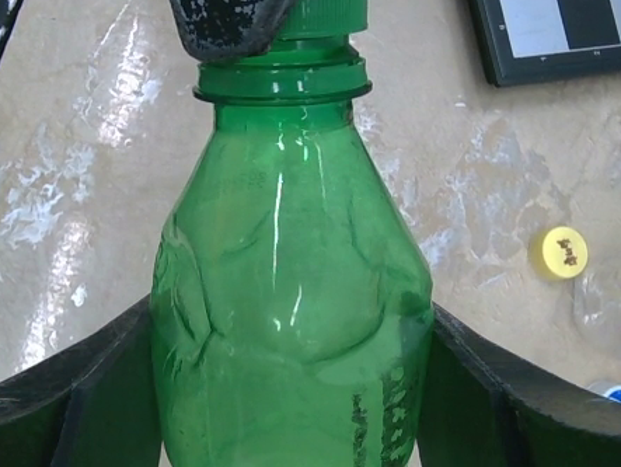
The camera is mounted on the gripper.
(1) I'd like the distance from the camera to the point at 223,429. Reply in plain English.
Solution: Around 10.0 centimetres.
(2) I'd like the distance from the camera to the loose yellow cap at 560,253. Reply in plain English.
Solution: Around 30.5 centimetres.
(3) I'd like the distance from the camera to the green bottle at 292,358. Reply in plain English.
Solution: Around 9.4 centimetres.
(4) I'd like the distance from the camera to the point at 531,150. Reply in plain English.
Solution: Around 32.3 centimetres.
